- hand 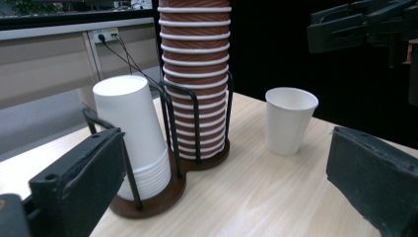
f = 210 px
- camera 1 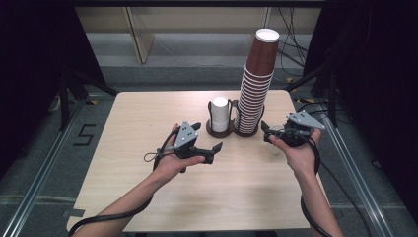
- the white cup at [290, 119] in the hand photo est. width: 6 cm
